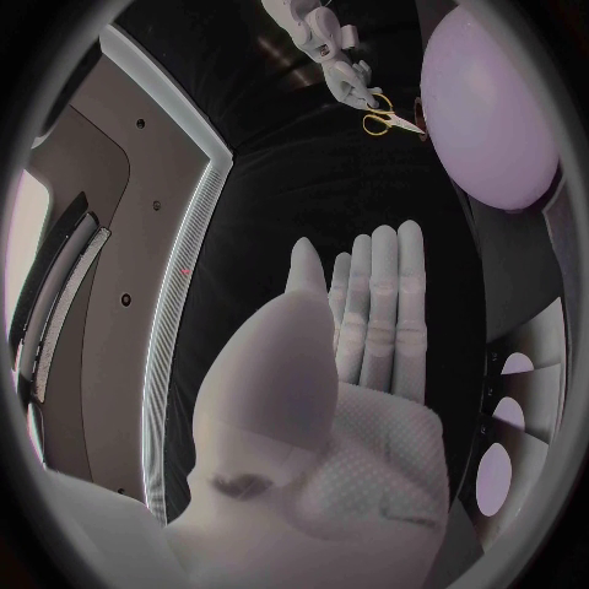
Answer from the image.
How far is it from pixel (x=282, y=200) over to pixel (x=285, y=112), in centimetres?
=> roughly 74.2 centimetres
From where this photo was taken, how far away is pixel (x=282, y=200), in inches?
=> roughly 38.5 inches
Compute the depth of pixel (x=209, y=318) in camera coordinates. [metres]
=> roughly 1.038 metres
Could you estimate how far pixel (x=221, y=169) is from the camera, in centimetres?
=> roughly 141.8 centimetres
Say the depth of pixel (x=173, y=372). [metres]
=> roughly 1.153 metres
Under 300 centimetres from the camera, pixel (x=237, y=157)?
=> yes
